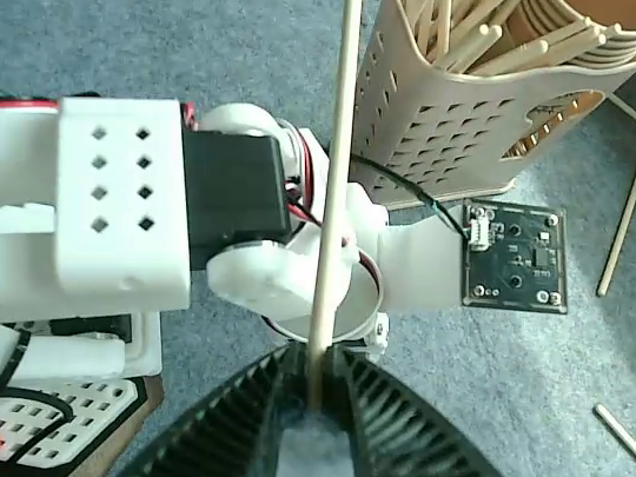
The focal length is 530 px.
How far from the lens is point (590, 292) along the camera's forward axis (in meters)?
0.39

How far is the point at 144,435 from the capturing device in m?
0.31

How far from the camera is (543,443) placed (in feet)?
1.12

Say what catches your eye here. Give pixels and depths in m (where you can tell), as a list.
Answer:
- single chopstick (336, 181)
- cups (607, 5): 0.295 m

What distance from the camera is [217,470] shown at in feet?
0.29

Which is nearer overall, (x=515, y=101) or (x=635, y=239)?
(x=515, y=101)

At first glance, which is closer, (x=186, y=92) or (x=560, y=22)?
(x=560, y=22)

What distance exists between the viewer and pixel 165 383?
1.058ft

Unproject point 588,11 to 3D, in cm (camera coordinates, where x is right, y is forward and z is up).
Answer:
(15.7, 30.4, 13.2)

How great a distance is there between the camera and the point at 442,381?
0.35 meters

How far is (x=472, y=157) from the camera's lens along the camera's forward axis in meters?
0.35

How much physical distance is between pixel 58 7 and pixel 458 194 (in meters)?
0.33

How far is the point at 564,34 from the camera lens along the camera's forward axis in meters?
0.25

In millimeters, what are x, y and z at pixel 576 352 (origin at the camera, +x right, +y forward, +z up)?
(185, 368, -82)

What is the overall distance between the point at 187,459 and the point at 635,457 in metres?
0.37

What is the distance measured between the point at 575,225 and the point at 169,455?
394 mm

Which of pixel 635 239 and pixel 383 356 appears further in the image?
pixel 635 239

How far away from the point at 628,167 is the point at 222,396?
1.468 feet
